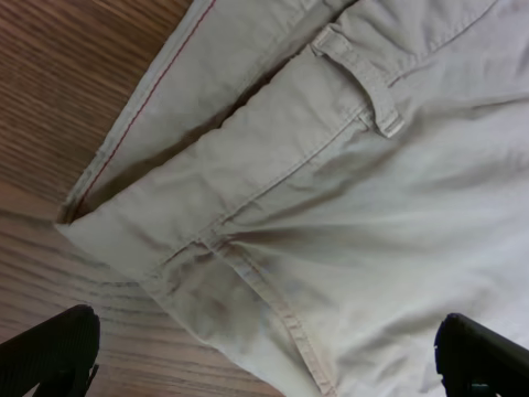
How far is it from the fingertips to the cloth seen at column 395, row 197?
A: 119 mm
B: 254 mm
A
